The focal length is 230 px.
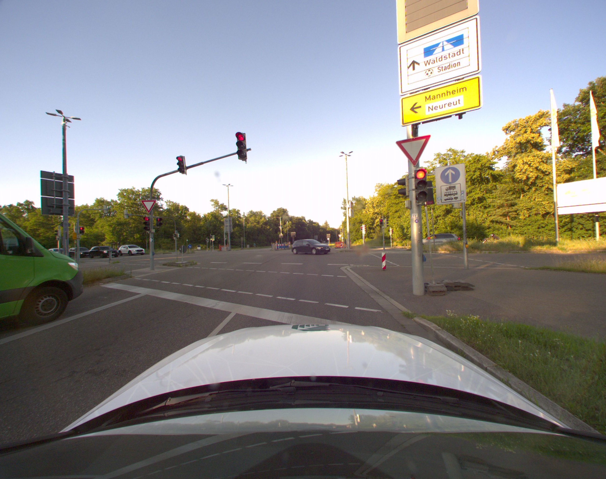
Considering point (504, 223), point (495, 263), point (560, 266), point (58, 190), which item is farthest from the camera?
point (504, 223)

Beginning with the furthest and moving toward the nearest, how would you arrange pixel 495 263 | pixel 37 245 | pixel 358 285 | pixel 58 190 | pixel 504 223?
pixel 504 223
pixel 58 190
pixel 495 263
pixel 358 285
pixel 37 245

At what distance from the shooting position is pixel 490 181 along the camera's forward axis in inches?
1658

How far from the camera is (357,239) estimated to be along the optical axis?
5981 centimetres

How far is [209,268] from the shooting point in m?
13.0

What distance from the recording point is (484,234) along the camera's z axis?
3478 cm

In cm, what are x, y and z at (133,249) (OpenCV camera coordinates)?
(-2627, 173, 3436)

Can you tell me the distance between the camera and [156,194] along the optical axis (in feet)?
237

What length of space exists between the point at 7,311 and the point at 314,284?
6.53 meters

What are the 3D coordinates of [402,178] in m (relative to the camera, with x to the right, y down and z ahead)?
(2.63, -1.63, 6.27)

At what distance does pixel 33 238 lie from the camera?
4.16 m

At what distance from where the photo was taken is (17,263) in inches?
156

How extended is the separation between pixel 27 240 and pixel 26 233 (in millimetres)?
127

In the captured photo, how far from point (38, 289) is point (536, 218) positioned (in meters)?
46.0

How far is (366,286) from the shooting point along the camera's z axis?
709cm

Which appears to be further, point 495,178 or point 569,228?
point 495,178

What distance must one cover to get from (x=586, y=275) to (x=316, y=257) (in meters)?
13.6

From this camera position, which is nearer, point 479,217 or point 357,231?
point 479,217

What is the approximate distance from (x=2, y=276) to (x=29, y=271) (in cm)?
37

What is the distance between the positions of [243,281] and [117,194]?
78.9m

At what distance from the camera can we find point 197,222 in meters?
70.6

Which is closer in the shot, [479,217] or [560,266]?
[560,266]

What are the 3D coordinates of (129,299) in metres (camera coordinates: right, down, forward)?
(-4.81, 1.64, 6.13)
